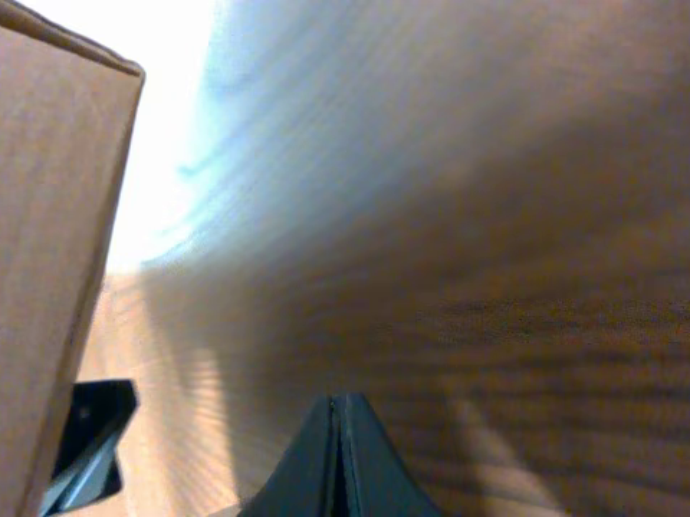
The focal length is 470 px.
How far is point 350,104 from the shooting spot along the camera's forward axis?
4.93 inches

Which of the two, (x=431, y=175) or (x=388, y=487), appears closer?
(x=388, y=487)

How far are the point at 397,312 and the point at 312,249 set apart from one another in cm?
4.4

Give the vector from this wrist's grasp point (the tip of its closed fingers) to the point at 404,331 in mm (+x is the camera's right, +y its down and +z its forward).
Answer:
(16, -16, 23)

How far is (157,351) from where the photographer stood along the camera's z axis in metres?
0.40

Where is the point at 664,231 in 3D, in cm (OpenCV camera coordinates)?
(4.6, -0.4, 6.6)

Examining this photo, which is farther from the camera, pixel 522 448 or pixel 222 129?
pixel 222 129

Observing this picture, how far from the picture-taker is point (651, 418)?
7.1 centimetres

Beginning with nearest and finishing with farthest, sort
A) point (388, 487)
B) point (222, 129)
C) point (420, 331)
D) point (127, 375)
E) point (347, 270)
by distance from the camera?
1. point (388, 487)
2. point (420, 331)
3. point (347, 270)
4. point (222, 129)
5. point (127, 375)

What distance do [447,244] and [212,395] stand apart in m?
0.22

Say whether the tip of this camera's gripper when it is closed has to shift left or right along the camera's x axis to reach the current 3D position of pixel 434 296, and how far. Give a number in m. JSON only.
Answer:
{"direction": "right", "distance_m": 0.021}

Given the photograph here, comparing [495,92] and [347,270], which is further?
[347,270]

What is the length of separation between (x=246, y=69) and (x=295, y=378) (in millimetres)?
119

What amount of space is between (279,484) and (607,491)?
5.6 cm

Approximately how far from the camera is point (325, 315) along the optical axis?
0.15 metres

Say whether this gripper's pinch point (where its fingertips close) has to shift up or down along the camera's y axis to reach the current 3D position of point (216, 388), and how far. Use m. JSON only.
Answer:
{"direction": "down", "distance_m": 0.039}

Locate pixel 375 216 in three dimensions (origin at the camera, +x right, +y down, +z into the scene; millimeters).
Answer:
(8, -11, 122)

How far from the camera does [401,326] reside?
0.12 m

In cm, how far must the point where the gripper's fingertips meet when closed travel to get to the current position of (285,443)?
10.8

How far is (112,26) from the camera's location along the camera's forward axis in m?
0.32

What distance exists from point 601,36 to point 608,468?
6.9 centimetres

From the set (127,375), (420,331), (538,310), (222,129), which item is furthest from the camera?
(127,375)

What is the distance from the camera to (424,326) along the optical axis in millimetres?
111

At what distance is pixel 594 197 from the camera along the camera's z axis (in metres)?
0.07

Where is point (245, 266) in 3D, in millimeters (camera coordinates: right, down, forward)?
(-44, 3, 204)

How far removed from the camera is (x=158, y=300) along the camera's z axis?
0.37 m
